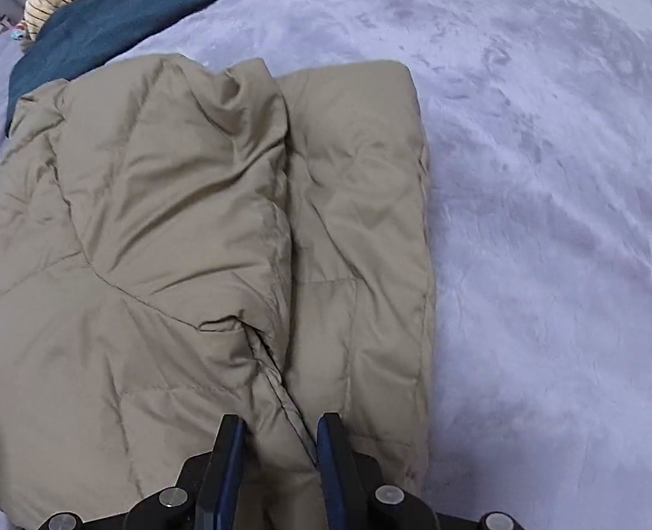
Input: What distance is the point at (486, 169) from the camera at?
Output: ~23.9 centimetres
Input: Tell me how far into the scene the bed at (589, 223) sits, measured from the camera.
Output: ~20.9 centimetres
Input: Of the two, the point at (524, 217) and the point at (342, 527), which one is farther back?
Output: The point at (524, 217)
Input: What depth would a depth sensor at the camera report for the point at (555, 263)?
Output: ~20.0 centimetres
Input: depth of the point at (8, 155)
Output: ~19.0 centimetres
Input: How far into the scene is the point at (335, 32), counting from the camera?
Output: ~32.7 centimetres
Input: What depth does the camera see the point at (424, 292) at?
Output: ~13.9 centimetres
